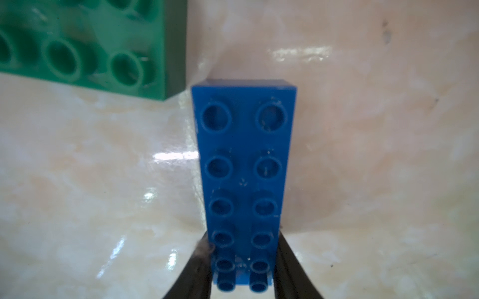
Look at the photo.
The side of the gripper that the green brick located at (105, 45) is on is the left.
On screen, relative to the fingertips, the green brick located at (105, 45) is higher.
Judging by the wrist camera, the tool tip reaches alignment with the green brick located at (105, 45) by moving up.
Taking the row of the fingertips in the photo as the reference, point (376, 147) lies above it.
